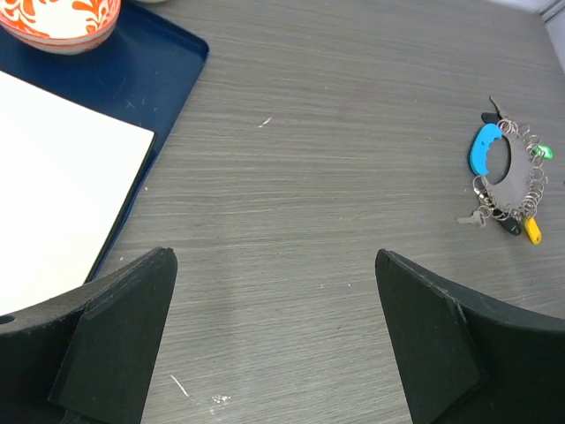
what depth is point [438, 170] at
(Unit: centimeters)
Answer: The distance from the camera to point [438, 170] is 49.1cm.
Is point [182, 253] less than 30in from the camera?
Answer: yes
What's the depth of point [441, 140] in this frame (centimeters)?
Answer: Looking through the camera, point [441, 140] is about 51.1cm away.
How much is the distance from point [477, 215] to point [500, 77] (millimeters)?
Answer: The 3D distance between point [477, 215] and point [500, 77] comes to 298mm.
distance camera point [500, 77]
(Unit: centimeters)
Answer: Seen from the camera, point [500, 77] lies at a depth of 61.4cm.
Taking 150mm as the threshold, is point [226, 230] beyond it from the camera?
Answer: yes
